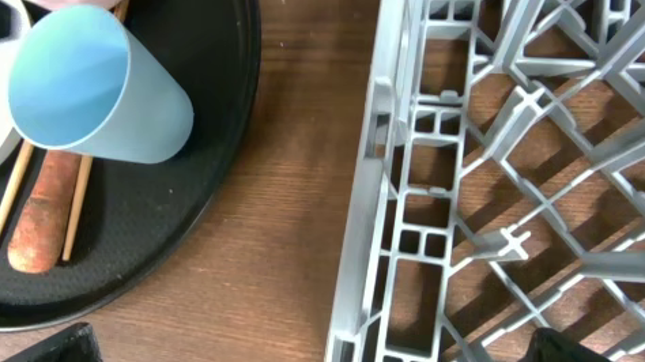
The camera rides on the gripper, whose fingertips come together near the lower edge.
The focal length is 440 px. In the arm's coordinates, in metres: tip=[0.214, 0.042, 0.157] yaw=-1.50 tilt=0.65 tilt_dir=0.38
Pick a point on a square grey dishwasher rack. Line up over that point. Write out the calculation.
Square grey dishwasher rack: at (584, 26)
Going straight down, the gripper lands at: (348, 317)
Error right in the picture ≈ 0.116 m
Error up in the picture ≈ 0.141 m
Picture right, in the arm's axes = (cos(yaw), sin(yaw)) = (cos(-1.50), sin(-1.50)) = (0.071, -0.997)
Picture up, in the arm's axes = (-sin(yaw), cos(yaw)) = (0.997, 0.071)
Move = error right × picture right + error up × picture up = 0.116 × (0.071, -0.997) + 0.141 × (0.997, 0.071) = (0.149, -0.106) m
Target = tip + move = (0.214, 0.042) + (0.149, -0.106) = (0.363, -0.064) m
Distance to move = √(0.149² + (-0.106)²) = 0.183 m
Lined up to begin with (within 0.02 m)? 0.183 ≥ 0.02, so no
